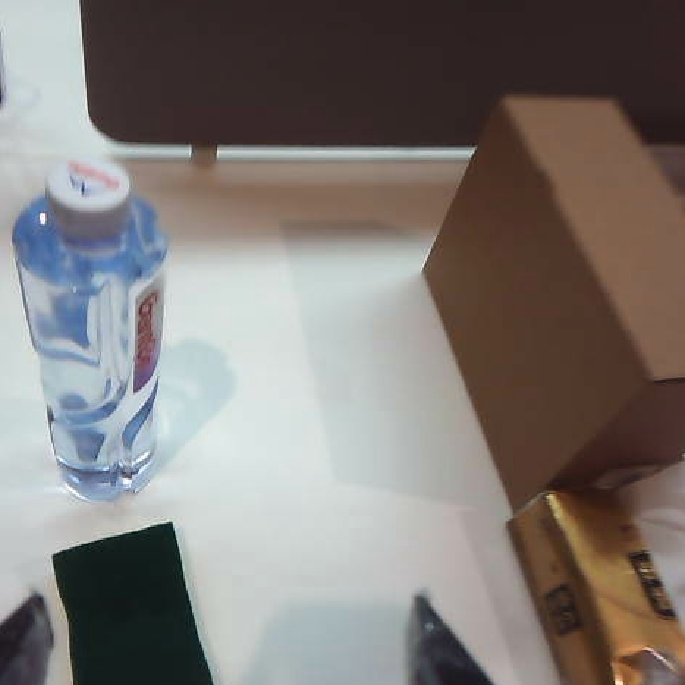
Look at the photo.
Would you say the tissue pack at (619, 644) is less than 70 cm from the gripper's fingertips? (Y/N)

Y.

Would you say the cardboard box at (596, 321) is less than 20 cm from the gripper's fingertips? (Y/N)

N.

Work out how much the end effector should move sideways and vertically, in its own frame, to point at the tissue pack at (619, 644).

Right: 19.3 cm / down: 24.7 cm.

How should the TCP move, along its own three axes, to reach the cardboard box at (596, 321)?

Right: 17.7 cm / down: 8.6 cm / forward: 27.3 cm.

